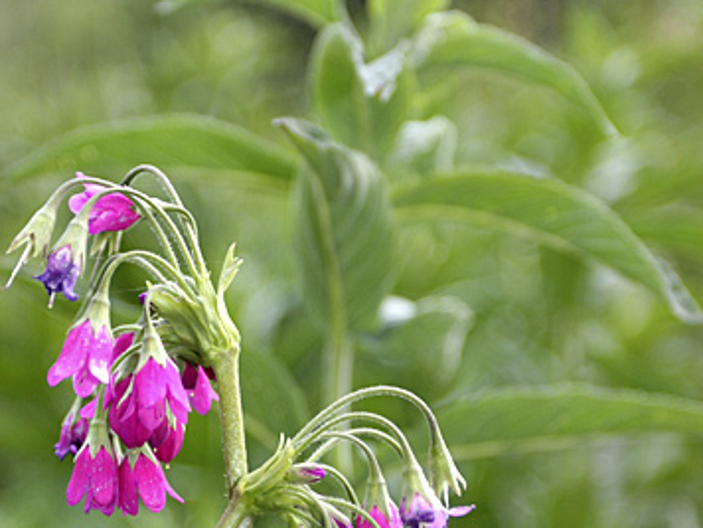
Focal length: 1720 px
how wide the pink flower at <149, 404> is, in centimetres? I'd put it at 1.5 cm.
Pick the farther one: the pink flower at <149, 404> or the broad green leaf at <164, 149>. The broad green leaf, by depth.
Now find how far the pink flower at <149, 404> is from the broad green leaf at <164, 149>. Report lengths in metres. That's roughly 0.162 m.
